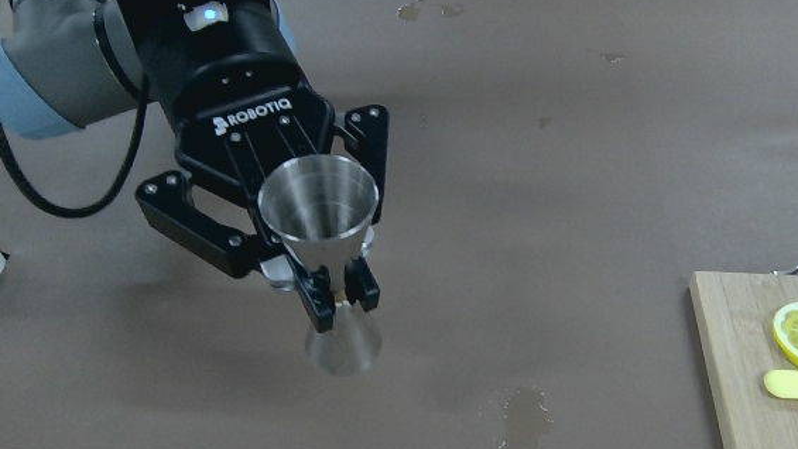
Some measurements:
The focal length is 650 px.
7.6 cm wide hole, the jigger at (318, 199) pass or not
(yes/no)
yes

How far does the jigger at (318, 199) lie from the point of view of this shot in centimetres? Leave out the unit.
29.0

